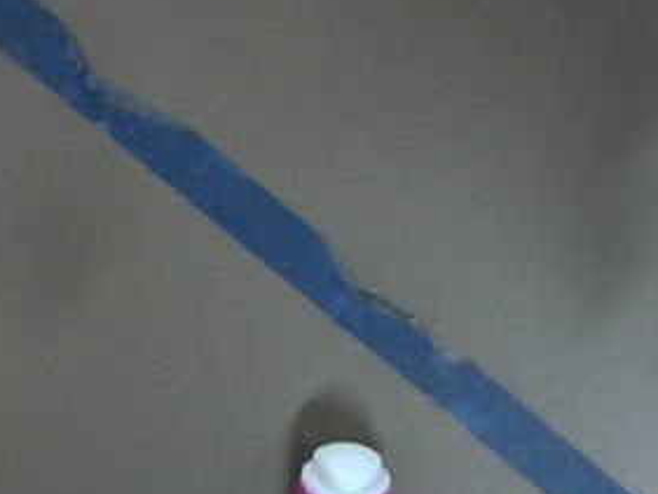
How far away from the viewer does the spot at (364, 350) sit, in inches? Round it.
Looks like 7 in.
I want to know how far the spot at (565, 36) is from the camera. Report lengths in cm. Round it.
Its depth is about 17 cm.
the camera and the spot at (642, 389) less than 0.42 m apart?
Yes.
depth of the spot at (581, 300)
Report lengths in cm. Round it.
About 18 cm from the camera.
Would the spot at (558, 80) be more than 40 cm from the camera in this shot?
No.
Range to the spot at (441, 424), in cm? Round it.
Close to 19 cm.
